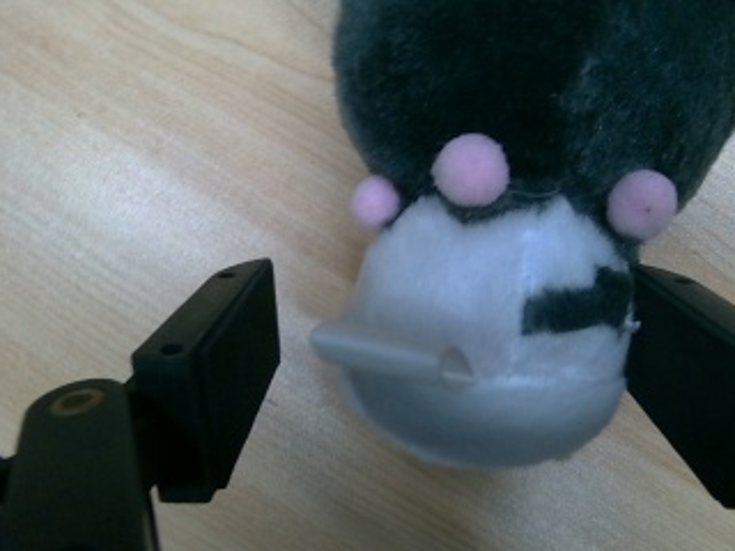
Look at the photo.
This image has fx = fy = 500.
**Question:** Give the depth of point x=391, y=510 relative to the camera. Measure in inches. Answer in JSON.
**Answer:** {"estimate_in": 5.1}

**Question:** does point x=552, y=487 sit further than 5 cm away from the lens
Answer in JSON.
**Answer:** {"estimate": true}

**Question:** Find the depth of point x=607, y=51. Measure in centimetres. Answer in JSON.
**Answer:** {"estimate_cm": 6.9}

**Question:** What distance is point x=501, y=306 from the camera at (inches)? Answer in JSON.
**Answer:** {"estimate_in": 3.0}

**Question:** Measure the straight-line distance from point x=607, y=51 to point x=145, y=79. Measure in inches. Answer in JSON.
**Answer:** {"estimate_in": 4.2}

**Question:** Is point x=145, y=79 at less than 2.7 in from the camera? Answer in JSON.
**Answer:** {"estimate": false}

